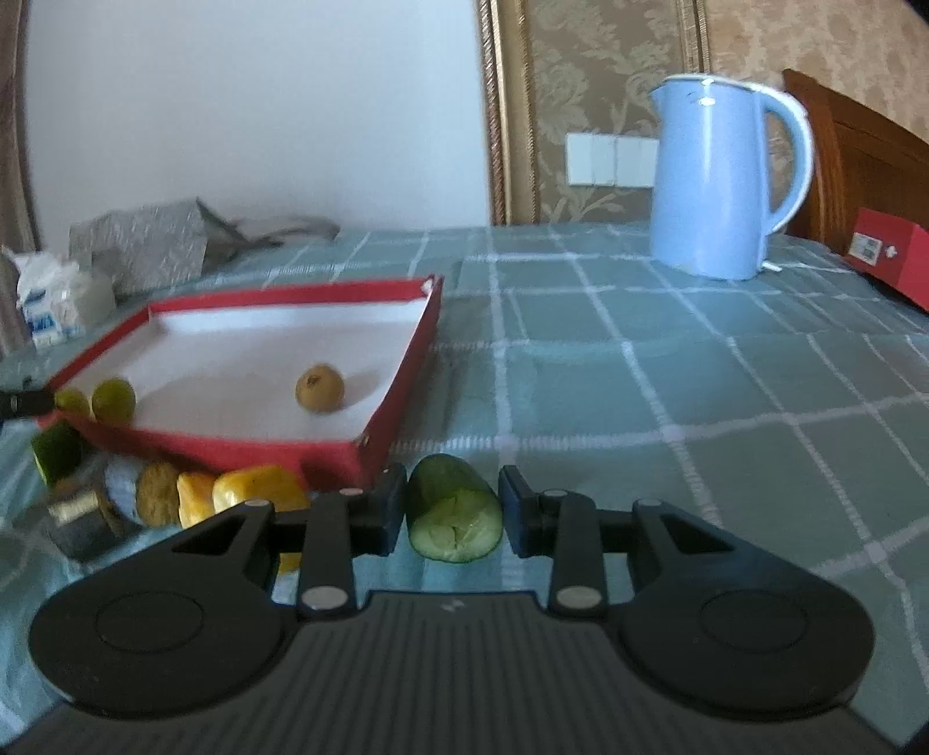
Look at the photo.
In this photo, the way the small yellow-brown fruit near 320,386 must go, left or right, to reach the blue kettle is right.
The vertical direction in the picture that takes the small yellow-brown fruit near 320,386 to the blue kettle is up.
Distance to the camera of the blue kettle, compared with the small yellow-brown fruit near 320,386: farther.
